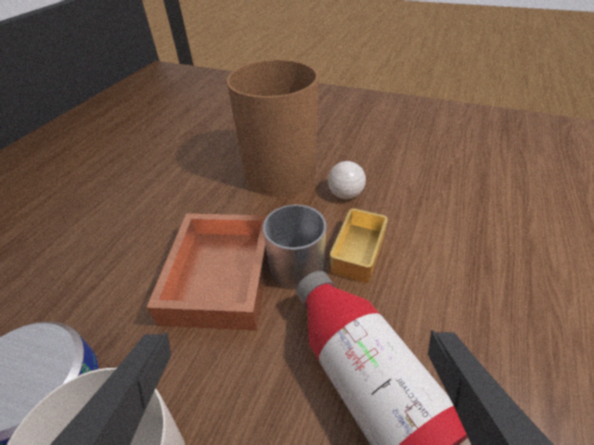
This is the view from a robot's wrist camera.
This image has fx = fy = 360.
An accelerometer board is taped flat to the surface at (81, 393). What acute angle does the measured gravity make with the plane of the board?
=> 4°
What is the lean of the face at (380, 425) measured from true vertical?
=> 37°
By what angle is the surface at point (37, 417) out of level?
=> 87°
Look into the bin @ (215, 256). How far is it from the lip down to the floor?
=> 2 cm
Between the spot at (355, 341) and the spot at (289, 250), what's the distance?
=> 9 cm
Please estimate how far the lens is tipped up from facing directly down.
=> 46°
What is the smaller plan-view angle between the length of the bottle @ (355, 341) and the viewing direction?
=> 27°
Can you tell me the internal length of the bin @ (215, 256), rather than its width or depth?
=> 10 cm
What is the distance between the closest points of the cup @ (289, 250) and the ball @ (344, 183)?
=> 8 cm
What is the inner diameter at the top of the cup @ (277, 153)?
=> 9 cm
